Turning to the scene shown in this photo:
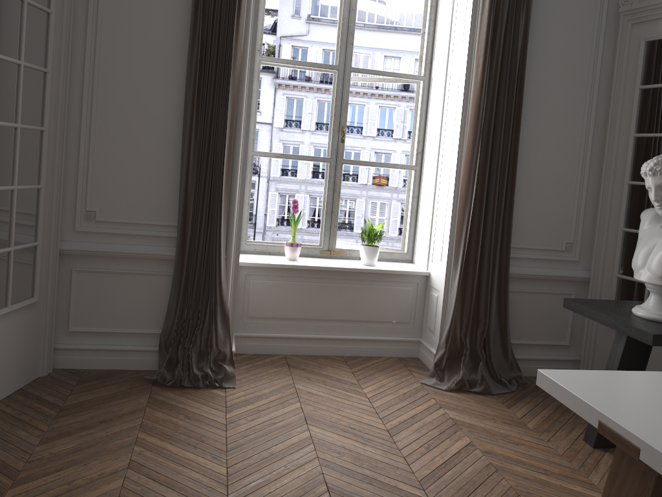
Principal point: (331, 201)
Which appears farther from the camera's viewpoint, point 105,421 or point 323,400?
point 323,400

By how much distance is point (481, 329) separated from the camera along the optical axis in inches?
158

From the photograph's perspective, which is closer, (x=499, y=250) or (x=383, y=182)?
(x=499, y=250)

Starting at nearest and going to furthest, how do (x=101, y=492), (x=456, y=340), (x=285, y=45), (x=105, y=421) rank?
(x=101, y=492), (x=105, y=421), (x=456, y=340), (x=285, y=45)

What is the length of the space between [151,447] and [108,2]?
8.58 ft

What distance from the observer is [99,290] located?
3.68 metres

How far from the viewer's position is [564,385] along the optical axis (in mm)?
1975

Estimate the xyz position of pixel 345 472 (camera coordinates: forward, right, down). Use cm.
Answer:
(270, 7, 128)

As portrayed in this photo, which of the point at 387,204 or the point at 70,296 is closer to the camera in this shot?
the point at 70,296

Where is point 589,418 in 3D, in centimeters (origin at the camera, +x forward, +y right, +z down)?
(182, 82, 69)

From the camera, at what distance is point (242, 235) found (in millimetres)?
4498

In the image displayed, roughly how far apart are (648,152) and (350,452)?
2824 mm

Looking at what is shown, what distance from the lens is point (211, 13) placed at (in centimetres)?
360

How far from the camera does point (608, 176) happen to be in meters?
4.16

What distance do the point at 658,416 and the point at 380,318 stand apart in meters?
2.75

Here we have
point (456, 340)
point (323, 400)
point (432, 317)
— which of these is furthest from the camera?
point (432, 317)

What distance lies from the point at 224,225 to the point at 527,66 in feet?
7.99

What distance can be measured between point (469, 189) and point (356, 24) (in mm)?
4149

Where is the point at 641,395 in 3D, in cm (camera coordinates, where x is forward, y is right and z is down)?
(194, 106, 66)

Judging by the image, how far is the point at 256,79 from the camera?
4.42m

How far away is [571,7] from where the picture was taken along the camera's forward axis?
164 inches

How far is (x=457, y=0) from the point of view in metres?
4.29

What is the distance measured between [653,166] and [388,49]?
15.8ft
